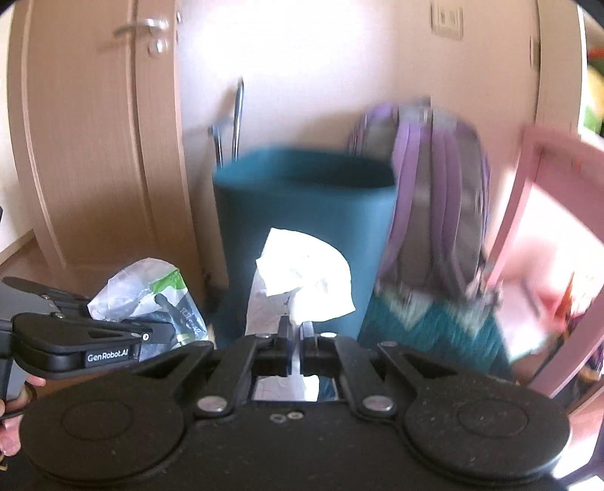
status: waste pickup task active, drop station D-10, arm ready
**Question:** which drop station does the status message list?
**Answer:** the drop station is D-10.

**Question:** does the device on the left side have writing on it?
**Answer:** yes, it does

**Question:** What's the camera's distance to the tall teal bin seen at (302, 212)?
**Answer:** approx. 11.0 inches

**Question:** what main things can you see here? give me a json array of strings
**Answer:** ["teal bin", "crumpled white tissue", "clear and green plastic wrapper", "purple and grey backpack", "door", "pink chair", "grippers"]

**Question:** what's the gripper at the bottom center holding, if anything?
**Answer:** it's holding a crumpled white tissue or piece of paper.

**Question:** Depth check: which is nearer the camera, the beige door seen at (94, 151) or the crumpled white tissue seen at (302, 280)?
**Answer:** the crumpled white tissue

